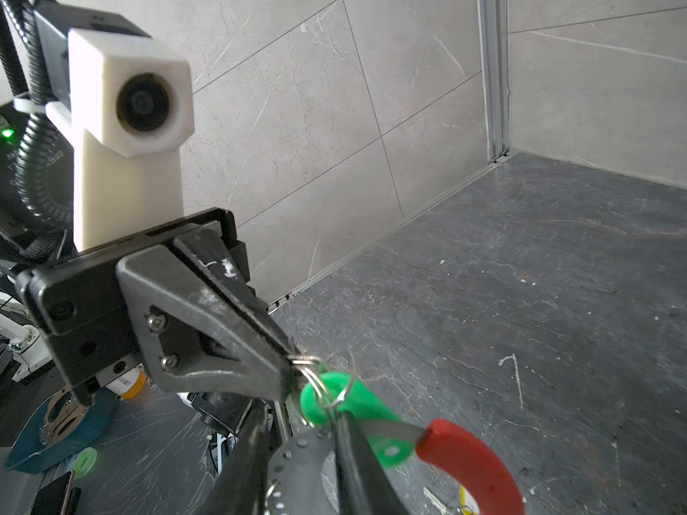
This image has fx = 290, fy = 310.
- What depth would a depth sensor at the camera report for the surface at (106,318)? In cm, please. Tell me briefly.
- The camera is 11.1 cm from the surface at (106,318).
- What depth would a depth sensor at the camera report for the surface at (116,492)? In cm, please. Tell me briefly.
- The camera is 46.9 cm from the surface at (116,492).
- What depth would a depth sensor at the camera report for the surface at (537,87)? In cm, please. Tell me briefly.
- The camera is 66.6 cm from the surface at (537,87).
- What depth would a depth sensor at the camera report for the surface at (469,189)? In cm, please. Tell me briefly.
- The camera is 72.1 cm from the surface at (469,189).
- What depth would a depth sensor at the camera report for the surface at (410,143)? In cm, please. Tell me briefly.
- The camera is 72.0 cm from the surface at (410,143).
- What depth would a depth sensor at the camera report for the surface at (619,453)? In cm, please. Tell me briefly.
- The camera is 33.7 cm from the surface at (619,453).
- The surface at (196,424) is how far from the camera? In cm, please. Tell me briefly.
- 51.2 cm or so.
